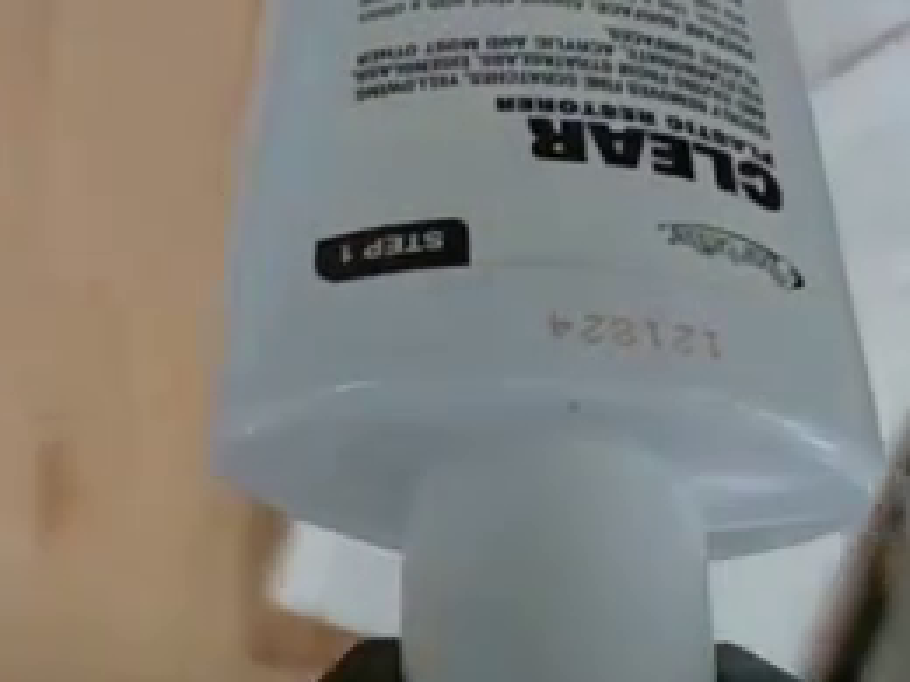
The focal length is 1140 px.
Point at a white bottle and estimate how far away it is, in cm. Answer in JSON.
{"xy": [544, 379], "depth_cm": 9.3}
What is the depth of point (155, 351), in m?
0.29
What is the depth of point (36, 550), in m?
0.31
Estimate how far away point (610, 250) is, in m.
0.10
